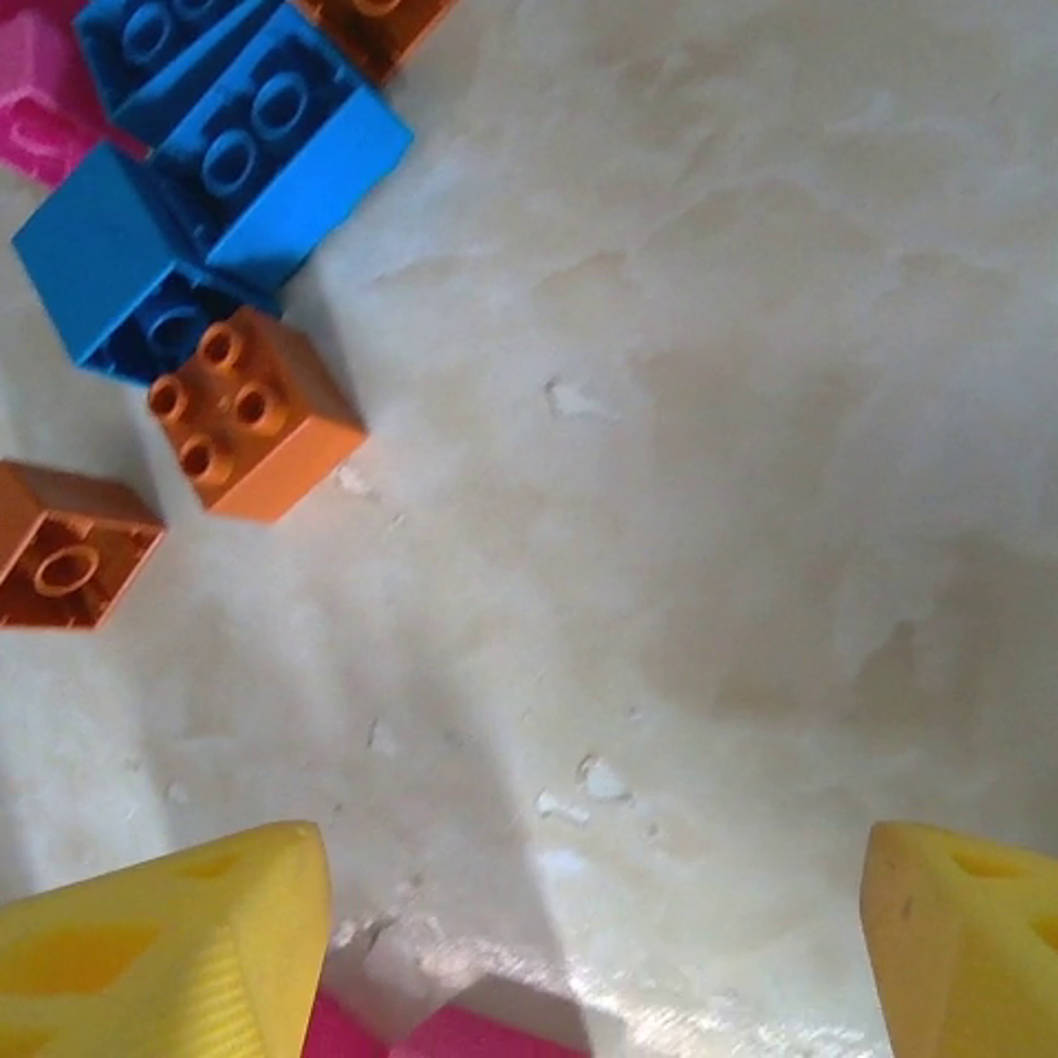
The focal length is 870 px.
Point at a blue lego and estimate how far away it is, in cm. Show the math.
Pixel: (128, 292)
Edges: (64, 345), (184, 232)
Apparent span = sqrt((184 - 64)**2 + (345 - 232)**2) = 165 px
True span ~ 3.4 cm
Distance = focal length * true span / apparent span = 870 * 3.4 / 165 = 17.9 cm
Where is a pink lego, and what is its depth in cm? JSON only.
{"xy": [14, 98], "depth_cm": 19.2}
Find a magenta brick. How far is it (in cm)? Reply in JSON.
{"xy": [329, 1023], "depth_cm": 16.9}
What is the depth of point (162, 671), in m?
0.198
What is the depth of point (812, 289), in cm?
15.6
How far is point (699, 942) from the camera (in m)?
0.150
